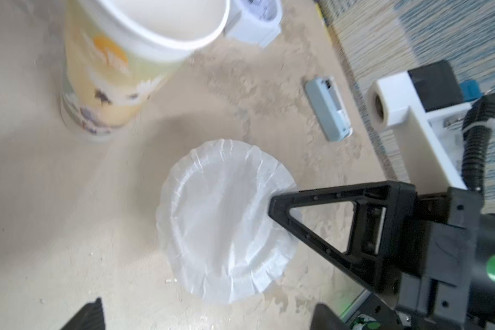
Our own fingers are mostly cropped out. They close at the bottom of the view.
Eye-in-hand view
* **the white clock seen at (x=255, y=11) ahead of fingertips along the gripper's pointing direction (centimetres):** 41.8
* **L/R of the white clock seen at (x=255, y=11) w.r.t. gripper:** right
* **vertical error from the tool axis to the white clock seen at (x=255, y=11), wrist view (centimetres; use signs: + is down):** -8.9
